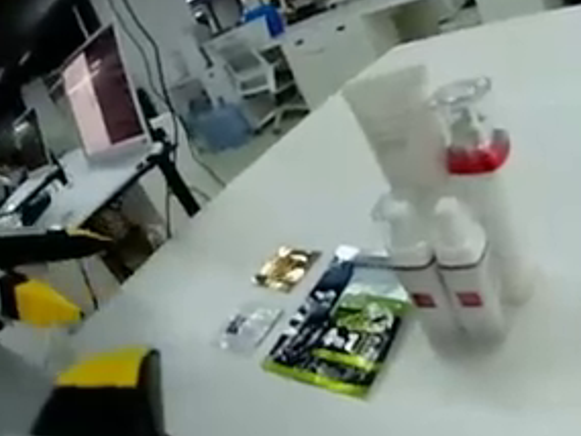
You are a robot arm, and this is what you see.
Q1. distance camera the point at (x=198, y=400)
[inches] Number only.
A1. 14.4

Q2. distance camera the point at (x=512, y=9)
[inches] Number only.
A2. 74.8

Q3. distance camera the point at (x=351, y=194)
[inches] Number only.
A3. 21.7

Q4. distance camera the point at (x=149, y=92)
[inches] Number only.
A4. 164.5

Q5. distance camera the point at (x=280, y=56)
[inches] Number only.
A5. 139.0

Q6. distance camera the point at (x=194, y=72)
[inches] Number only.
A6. 162.3

